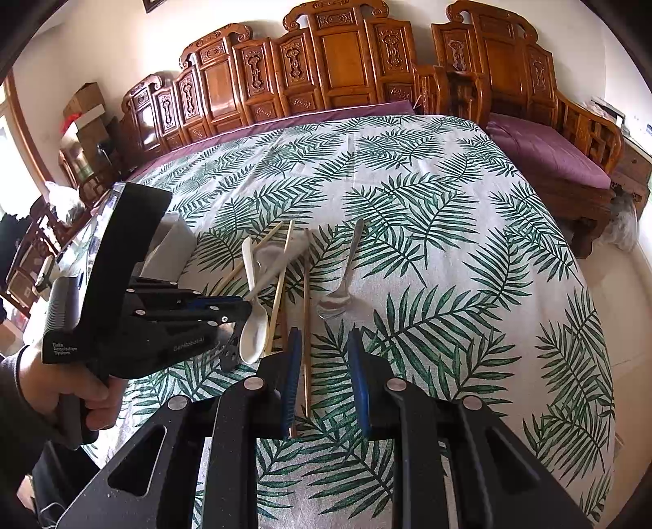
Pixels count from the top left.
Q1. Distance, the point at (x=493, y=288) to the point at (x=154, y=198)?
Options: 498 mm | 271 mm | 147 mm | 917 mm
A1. 271 mm

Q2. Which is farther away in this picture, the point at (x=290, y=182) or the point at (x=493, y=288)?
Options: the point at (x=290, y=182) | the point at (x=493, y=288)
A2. the point at (x=290, y=182)

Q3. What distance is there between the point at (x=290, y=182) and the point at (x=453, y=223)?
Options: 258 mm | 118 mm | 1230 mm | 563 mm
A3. 258 mm

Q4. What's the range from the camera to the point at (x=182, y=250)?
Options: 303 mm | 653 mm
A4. 303 mm

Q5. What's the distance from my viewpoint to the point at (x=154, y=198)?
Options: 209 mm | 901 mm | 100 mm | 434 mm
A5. 100 mm

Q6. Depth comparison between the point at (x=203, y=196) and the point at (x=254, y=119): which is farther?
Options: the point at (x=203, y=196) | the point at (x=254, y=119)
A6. the point at (x=254, y=119)

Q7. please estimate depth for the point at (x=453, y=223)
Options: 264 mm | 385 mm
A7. 264 mm

